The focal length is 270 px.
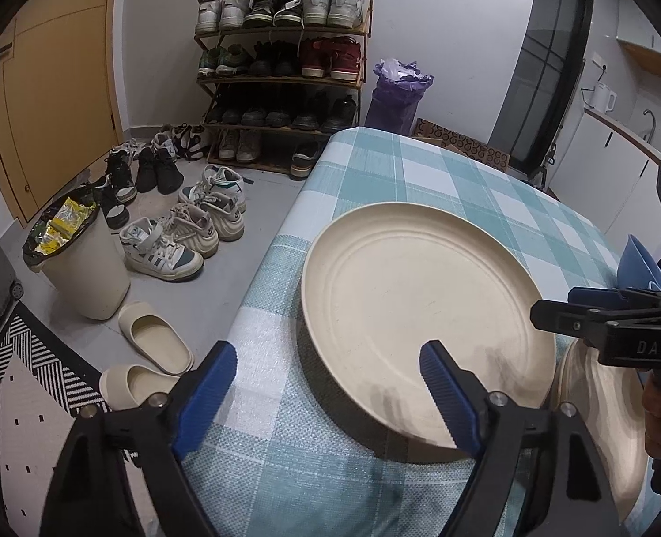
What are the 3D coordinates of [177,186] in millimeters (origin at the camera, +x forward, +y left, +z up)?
(957, 631, 338)

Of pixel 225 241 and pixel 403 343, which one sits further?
pixel 225 241

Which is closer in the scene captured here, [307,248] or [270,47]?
[307,248]

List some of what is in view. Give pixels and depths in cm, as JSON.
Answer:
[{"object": "larger cream plate", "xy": [419, 303], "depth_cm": 18.5}, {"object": "cream slipper", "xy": [154, 339], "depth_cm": 54.5}]

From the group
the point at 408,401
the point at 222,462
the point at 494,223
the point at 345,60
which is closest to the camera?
the point at 222,462

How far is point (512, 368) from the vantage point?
156 millimetres

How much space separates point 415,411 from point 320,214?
180mm

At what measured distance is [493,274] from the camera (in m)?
0.21

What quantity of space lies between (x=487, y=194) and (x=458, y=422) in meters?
0.37

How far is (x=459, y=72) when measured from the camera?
2.734 ft

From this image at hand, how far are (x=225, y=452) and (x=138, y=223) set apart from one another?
0.75 meters

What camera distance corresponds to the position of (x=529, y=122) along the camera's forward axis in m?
1.35

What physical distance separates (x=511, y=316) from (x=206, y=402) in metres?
0.22

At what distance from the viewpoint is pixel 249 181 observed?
903mm

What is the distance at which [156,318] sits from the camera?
1.828 feet

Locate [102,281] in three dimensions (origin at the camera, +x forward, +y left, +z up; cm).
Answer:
(49.8, 57.0, -3.2)

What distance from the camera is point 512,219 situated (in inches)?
12.35

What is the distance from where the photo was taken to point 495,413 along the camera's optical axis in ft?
0.21
